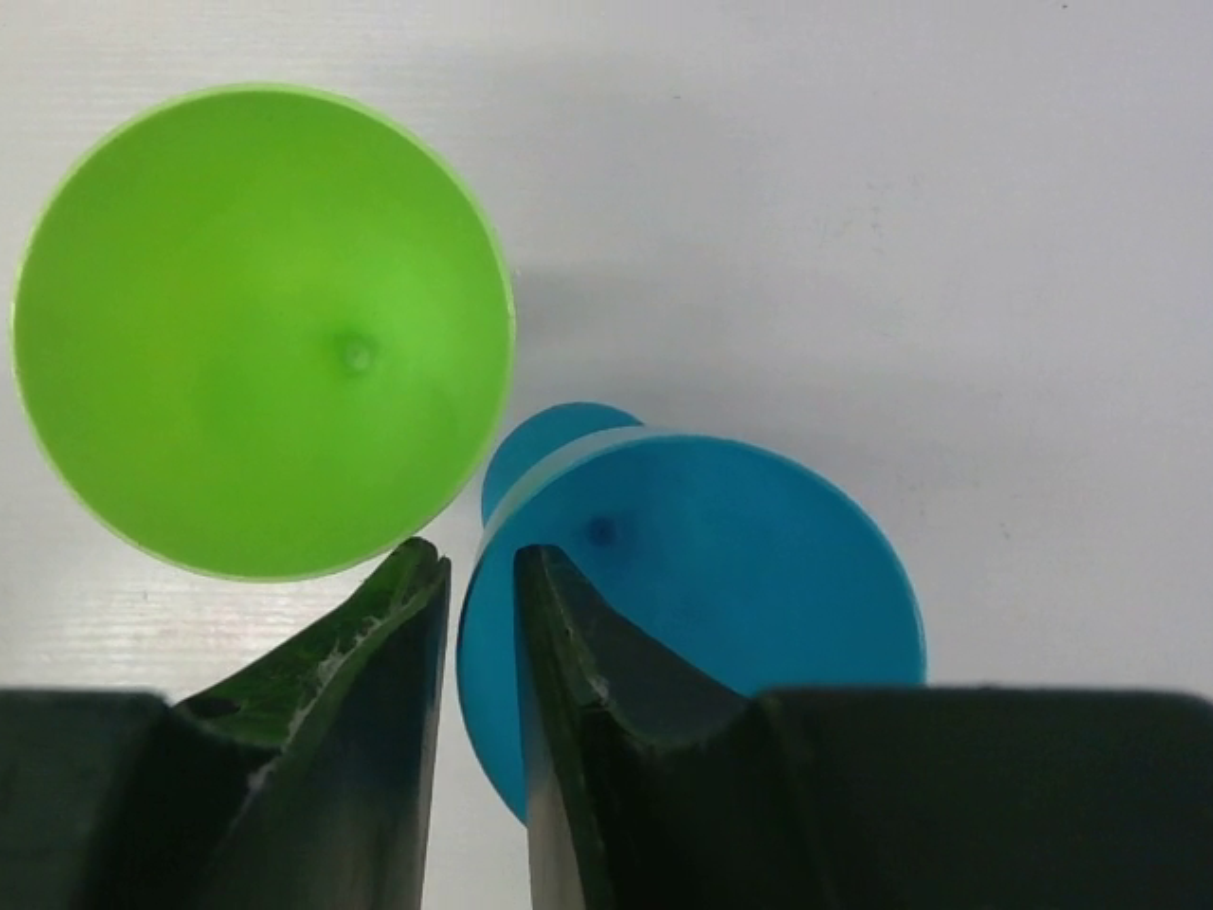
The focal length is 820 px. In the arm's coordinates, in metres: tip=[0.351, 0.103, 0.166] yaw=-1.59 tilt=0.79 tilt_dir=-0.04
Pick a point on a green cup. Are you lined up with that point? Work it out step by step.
Green cup: at (266, 311)
Going straight down, the gripper lands at: (477, 466)
Error right in the image ≈ -0.049 m
Error up in the image ≈ 0.047 m
Image right, in the arm's axes = (cos(yaw), sin(yaw)) = (cos(-1.59), sin(-1.59)) = (-0.019, -1.000)
Image up, in the arm's axes = (-sin(yaw), cos(yaw)) = (1.000, -0.019)
Move = error right * image right + error up * image up = -0.049 * (-0.019, -1.000) + 0.047 * (1.000, -0.019) = (0.048, 0.048) m
New position = tip + move = (0.351, 0.103) + (0.048, 0.048) = (0.399, 0.151) m
Distance to move = sqrt(0.048^2 + 0.048^2) = 0.068 m
Lined up (within 0.02 m)? 0.068 >= 0.02, so no
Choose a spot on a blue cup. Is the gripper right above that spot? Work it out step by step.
Blue cup: at (719, 541)
Going straight down, the gripper lands at: (477, 466)
Error right in the image ≈ 0.059 m
Error up in the image ≈ -0.007 m
Image right, in the arm's axes = (cos(yaw), sin(yaw)) = (cos(-1.59), sin(-1.59)) = (-0.019, -1.000)
Image up, in the arm's axes = (-sin(yaw), cos(yaw)) = (1.000, -0.019)
Move = error right * image right + error up * image up = 0.059 * (-0.019, -1.000) + (-0.007) * (1.000, -0.019) = (-0.008, -0.059) m
New position = tip + move = (0.351, 0.103) + (-0.008, -0.059) = (0.343, 0.044) m
Distance to move = sqrt((-0.008)^2 + (-0.059)^2) = 0.060 m
Lined up (within 0.02 m)? 0.060 >= 0.02, so no
